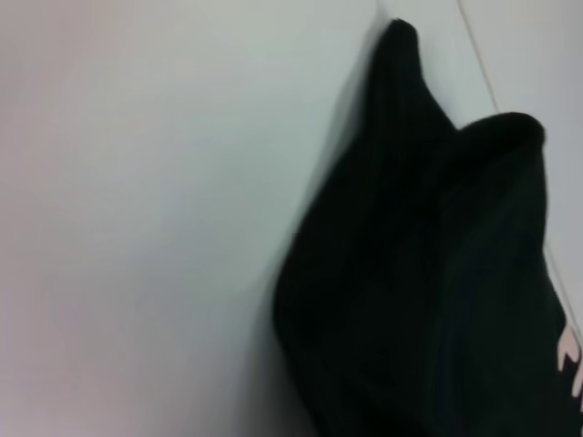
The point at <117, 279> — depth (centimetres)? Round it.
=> 13 centimetres
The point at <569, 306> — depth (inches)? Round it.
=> 16 inches
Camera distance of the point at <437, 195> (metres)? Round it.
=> 0.21 metres
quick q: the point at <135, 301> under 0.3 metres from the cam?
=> Yes
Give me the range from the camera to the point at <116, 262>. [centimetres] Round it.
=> 13 centimetres
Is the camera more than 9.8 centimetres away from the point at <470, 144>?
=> Yes
